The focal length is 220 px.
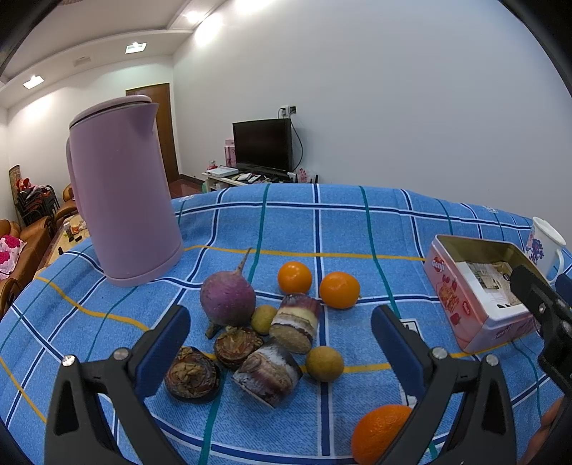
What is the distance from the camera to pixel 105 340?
6.11 inches

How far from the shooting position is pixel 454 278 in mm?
175

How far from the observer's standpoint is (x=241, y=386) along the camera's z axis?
0.113m

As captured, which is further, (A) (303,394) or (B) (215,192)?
(B) (215,192)

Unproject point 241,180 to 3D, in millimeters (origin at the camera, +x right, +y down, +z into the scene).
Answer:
(-351, -588, 1906)

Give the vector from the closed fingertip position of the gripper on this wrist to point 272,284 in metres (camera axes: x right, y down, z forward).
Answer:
(-0.007, 0.009, 0.109)

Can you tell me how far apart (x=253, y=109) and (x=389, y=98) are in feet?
4.522

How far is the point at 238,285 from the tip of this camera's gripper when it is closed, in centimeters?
5.7

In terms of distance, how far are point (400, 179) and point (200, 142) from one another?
9.455 feet

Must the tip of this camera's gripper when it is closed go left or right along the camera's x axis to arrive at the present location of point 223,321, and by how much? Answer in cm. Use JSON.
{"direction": "left", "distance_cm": 4.6}

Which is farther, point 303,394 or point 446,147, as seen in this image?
point 446,147

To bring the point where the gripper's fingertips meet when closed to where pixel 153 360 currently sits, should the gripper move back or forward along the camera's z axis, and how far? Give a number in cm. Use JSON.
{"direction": "back", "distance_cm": 6.5}

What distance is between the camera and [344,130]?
1340 mm

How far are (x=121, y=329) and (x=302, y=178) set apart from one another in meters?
1.581

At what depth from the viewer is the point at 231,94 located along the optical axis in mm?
2038

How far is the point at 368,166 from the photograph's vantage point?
133.1cm

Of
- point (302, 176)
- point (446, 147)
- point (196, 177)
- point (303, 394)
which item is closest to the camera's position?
point (303, 394)

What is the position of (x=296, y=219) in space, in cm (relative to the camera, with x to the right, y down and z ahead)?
(2.5, -3.7, 31.5)

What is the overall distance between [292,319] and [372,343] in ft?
0.261

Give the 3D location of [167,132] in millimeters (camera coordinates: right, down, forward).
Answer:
(-2203, -2219, 3484)

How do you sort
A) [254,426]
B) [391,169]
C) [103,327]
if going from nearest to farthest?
[254,426], [103,327], [391,169]

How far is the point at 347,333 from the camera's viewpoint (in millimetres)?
180

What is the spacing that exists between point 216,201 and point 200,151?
10.630 feet

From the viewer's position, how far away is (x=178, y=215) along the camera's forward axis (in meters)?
0.362

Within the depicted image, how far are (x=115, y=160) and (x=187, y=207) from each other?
18.9 centimetres

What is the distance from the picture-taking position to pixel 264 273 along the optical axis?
0.257m

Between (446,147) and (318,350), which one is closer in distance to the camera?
(318,350)
